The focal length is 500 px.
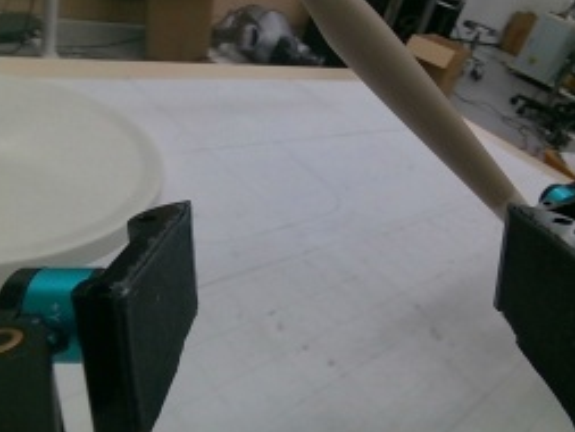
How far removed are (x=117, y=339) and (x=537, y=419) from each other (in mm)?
246

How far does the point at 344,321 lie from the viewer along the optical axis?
0.26m

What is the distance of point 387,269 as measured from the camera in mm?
316

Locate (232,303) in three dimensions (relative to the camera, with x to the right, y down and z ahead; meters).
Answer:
(-0.028, 0.045, 0.253)

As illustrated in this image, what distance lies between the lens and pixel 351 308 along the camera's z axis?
27.5 cm

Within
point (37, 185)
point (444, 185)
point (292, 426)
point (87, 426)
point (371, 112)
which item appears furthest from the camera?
point (371, 112)

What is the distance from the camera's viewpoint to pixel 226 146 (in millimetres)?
394

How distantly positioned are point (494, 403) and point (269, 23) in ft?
8.38

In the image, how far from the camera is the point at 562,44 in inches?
158.69

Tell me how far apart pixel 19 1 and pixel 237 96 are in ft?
7.22

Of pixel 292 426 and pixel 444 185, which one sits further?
pixel 444 185

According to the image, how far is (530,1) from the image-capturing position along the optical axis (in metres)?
4.57

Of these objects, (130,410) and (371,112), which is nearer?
(130,410)

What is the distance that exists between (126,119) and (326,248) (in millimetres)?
173

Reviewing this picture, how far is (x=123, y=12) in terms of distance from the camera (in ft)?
8.58

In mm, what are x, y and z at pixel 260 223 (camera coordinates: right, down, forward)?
(-17, 5, 319)

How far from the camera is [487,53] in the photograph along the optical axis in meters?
4.77

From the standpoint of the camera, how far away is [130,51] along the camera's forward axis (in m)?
2.37

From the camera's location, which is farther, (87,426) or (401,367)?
(401,367)

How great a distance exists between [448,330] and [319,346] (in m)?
0.09

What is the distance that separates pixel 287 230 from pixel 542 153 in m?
3.15

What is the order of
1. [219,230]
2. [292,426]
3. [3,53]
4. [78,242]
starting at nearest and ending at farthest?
1. [292,426]
2. [78,242]
3. [219,230]
4. [3,53]

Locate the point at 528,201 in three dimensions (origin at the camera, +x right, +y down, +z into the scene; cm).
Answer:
(24.2, -1.5, 48.8)
